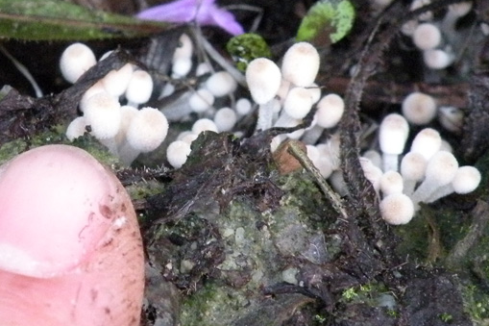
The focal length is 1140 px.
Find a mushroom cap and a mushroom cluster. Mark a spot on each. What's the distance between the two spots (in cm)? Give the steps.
Mushroom cap: pixel (262, 80), depth ≈ 12.7 cm
Mushroom cluster: pixel (413, 169), depth ≈ 12.8 cm
Offset in the image plane ≈ 2.0 cm
Depth offset = 12.8 - 12.7 = 0.1 cm
Straight-line distance = √(offset in the image plane² + depth offset²) = √(2.0² + 0.1²) = 2.0 cm
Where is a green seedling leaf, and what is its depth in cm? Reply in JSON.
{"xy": [327, 21], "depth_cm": 14.1}
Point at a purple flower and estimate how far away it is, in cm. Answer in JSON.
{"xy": [199, 8], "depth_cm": 14.9}
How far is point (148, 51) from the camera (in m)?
0.145
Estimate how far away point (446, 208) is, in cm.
13.0
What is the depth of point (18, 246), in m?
0.097
